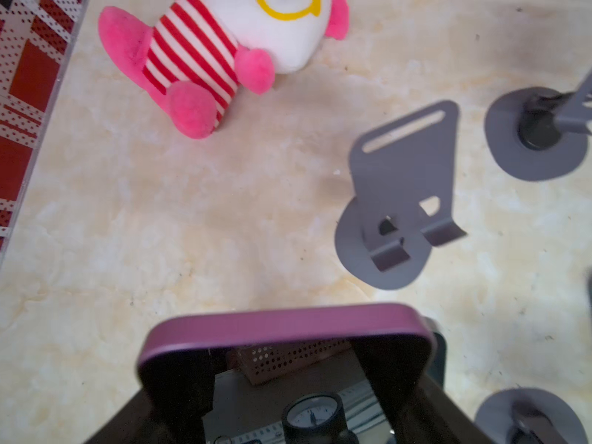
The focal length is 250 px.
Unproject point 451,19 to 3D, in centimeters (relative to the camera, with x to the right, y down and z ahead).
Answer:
(15.4, -18.9, 25.2)

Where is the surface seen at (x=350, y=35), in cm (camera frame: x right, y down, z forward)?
(5.5, -18.0, 25.8)

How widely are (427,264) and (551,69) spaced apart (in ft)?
0.684

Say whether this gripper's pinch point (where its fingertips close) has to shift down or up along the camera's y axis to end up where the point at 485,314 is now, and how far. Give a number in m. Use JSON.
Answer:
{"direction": "down", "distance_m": 0.023}

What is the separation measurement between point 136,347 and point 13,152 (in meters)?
0.286

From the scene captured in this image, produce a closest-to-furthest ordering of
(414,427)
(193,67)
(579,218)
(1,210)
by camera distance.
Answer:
(414,427), (193,67), (579,218), (1,210)

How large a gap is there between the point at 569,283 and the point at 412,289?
12.7 centimetres

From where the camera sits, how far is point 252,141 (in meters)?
0.251

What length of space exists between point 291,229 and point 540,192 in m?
0.222

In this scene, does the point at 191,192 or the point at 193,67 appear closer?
the point at 193,67

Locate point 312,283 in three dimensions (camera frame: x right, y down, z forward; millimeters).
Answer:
(15, 53, 229)

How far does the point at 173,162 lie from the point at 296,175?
0.128 meters

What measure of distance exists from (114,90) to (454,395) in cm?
43.0

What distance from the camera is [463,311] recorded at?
0.715 feet

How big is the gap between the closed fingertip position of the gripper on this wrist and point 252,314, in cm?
4.9

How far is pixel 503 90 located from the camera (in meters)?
0.239

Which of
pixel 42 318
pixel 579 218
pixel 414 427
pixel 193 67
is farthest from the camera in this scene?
pixel 42 318

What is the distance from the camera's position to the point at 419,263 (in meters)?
0.225

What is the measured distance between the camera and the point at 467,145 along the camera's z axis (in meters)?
0.235

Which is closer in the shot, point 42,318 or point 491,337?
point 491,337

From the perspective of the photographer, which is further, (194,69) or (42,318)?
(42,318)

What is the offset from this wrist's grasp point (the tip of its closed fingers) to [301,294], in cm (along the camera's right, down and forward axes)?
(0.8, 1.2, 13.4)

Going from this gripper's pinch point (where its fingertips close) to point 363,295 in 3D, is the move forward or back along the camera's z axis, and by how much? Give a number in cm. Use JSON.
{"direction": "forward", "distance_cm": 13.0}

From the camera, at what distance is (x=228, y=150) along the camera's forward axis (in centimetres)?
25.1

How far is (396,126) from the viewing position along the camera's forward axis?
0.121 meters

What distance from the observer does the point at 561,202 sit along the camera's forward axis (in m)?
0.224

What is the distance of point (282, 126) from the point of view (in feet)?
0.821
